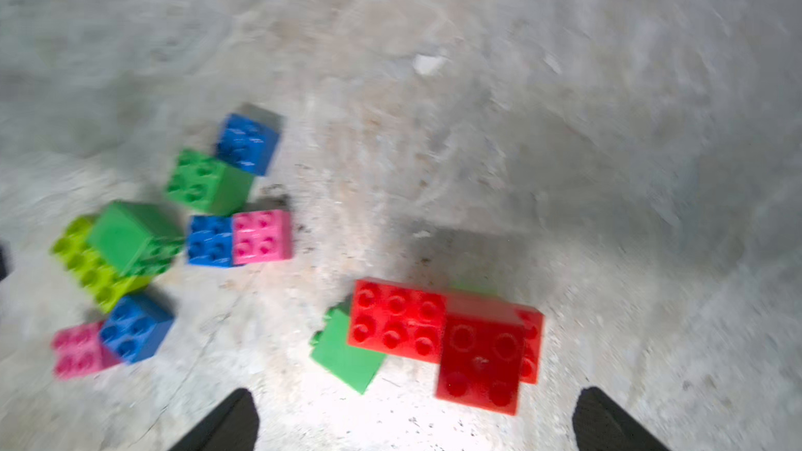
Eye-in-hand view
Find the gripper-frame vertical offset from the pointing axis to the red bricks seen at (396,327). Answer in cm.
down 4.0 centimeters
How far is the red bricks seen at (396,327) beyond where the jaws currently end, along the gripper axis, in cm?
7.0 centimeters
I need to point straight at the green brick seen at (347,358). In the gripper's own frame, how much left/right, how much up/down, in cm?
left 3.6 centimeters, down 7.5 centimeters
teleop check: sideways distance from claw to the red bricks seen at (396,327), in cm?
left 0.7 centimeters
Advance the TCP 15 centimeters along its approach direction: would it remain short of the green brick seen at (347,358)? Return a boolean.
false
